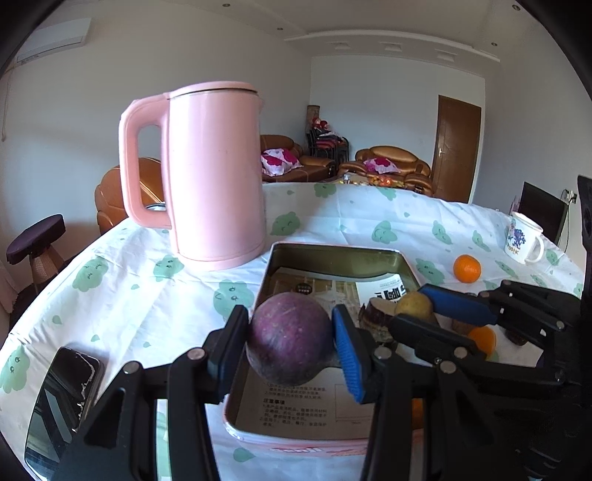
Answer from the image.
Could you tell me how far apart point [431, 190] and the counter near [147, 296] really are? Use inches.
approx. 142.3in
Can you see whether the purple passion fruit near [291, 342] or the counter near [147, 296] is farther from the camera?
the counter
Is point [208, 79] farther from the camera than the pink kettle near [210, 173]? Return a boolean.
true
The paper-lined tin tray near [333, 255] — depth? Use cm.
approx. 25.5cm
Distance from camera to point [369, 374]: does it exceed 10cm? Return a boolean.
false
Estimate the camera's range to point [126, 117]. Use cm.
approx. 16.5cm
